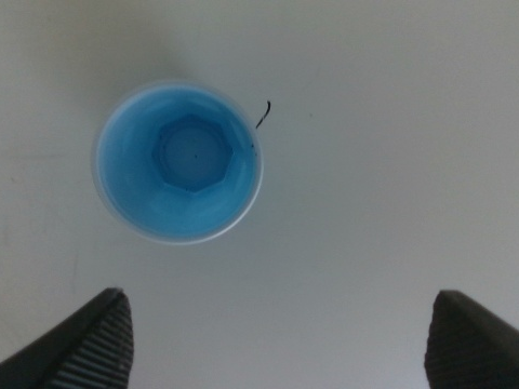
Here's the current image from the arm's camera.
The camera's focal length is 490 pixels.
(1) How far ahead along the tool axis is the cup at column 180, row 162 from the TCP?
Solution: 17.9 centimeters
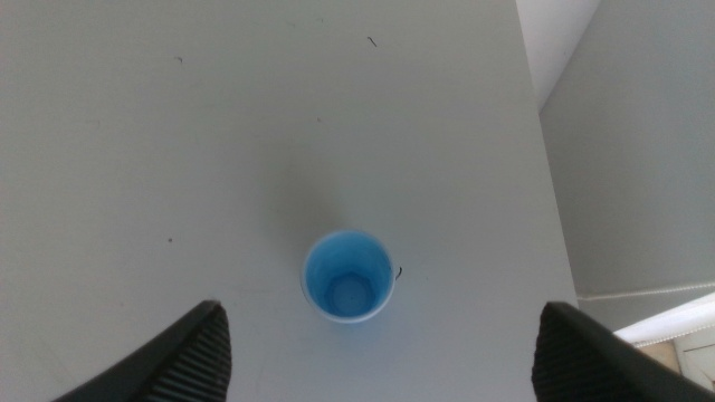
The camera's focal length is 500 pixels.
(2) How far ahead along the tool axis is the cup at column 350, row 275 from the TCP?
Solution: 30.2 centimeters
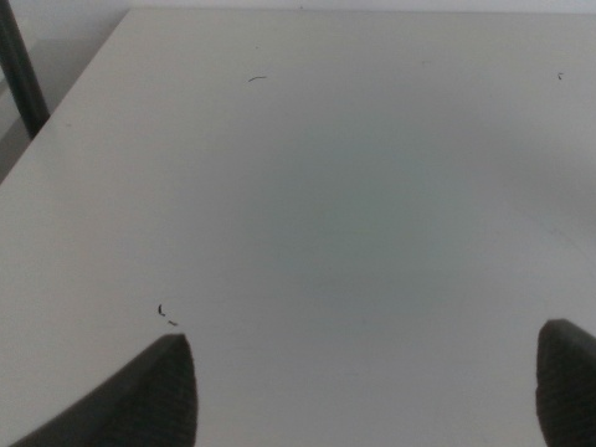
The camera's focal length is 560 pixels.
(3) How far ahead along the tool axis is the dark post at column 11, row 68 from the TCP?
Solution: 29.7 centimeters
